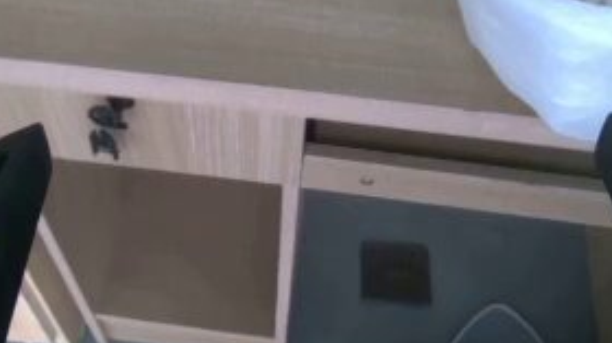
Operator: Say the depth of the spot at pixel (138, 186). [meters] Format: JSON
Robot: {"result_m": 1.102}
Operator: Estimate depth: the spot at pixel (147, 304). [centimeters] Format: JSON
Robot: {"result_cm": 100.8}
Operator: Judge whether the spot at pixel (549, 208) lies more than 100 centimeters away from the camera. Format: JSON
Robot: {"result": false}
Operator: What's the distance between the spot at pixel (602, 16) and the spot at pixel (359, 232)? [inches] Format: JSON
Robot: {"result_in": 33.6}
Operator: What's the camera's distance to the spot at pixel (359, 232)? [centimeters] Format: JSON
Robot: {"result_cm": 124.0}
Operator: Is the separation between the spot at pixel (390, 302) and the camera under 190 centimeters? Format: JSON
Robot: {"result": true}
